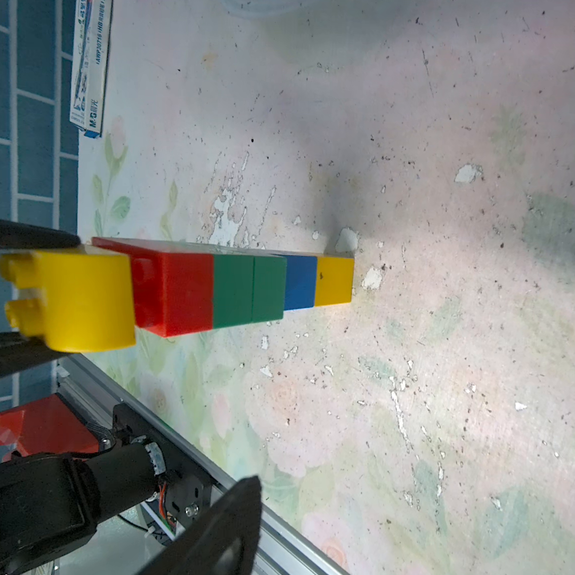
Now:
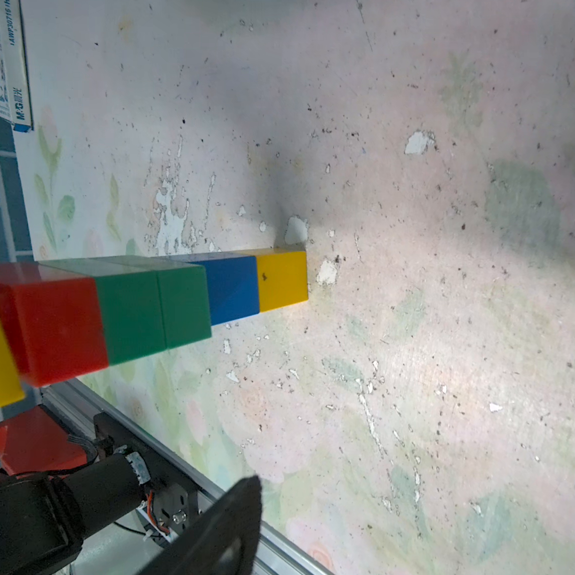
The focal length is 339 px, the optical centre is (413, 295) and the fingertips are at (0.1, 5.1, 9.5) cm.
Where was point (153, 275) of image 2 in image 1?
[252, 259]
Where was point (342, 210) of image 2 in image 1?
[393, 225]
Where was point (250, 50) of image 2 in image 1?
[323, 87]
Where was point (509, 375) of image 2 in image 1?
[535, 377]
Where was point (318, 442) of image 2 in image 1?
[346, 437]
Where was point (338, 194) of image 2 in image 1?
[390, 211]
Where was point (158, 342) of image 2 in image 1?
[246, 315]
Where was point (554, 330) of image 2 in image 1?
out of view
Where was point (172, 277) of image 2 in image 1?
[263, 262]
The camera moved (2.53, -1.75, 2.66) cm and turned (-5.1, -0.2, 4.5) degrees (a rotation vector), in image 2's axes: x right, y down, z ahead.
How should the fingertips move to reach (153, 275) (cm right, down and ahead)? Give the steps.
Same point in image 1: (252, 259)
Lens distortion: small
With the camera's turn undone = (252, 259) rotated by (5.1, 0.2, -4.5) degrees = (248, 241)
Shift in x = 248 − 153 = 95 px
Pixels from centre = 248 − 413 = -165 px
Depth = (focal length × move right − pixels from centre × move ahead) / shift = (339 × 2.53 − (-165) × 2.66) / 95 = (857.67 − (-438.9)) / 95 = 1296.57 / 95 = 13.6 cm
Right of the camera = (x − centre x) × depth / focal length = (153 − 413) × 13.6 / 339 = -10.4 cm
Down from the camera = (y − centre y) × depth / focal length = (275 − 295) × 13.6 / 339 = -0.8 cm
From the fingertips = (right, down, depth) − fingertips = (-10.4, -0.8, 13.6) − (0.1, 5.1, 9.5) = (-10.5, -5.9, 4.1) cm
If I closed now, would that point be between the fingertips? no
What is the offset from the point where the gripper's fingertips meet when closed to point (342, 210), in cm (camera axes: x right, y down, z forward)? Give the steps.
Same point in image 1: (393, 225)
Lens distortion: small
With the camera's turn undone = (393, 225) rotated by (5.1, 0.2, -4.5) degrees = (387, 195)
Shift in x = 387 − 342 = 45 px
Pixels from centre = 387 − 413 = -26 px
Depth = (focal length × move right − pixels from centre × move ahead) / shift = (339 × 2.53 − (-26) × 2.66) / 45 = (857.67 − (-69.16)) / 45 = 926.83 / 45 = 20.6 cm
Right of the camera ≈ -4.3 cm
Down from the camera ≈ -4.8 cm
From the fingertips = (right, down, depth) − fingertips = (-4.3, -4.8, 20.6) − (0.1, 5.1, 9.5) = (-4.4, -9.9, 11.1) cm
If I closed now, would that point be between the fingertips? no
